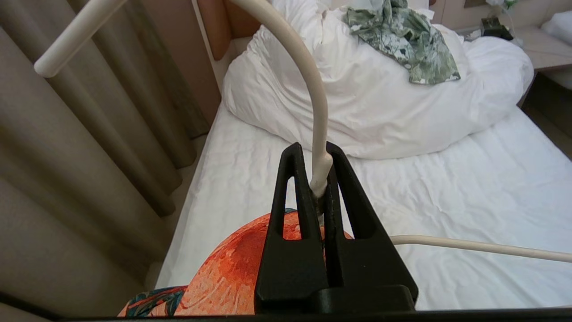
**Question:** Is pixel (151, 192) in front of pixel (190, 229), as seen from the camera? (yes/no)
**Answer:** No.

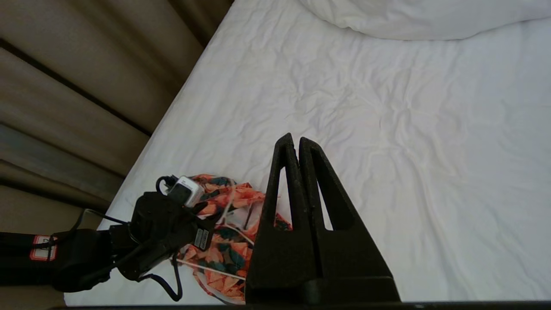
**Question:** Is pixel (451, 75) in front of pixel (141, 236), as seen from the camera? (yes/no)
**Answer:** No.

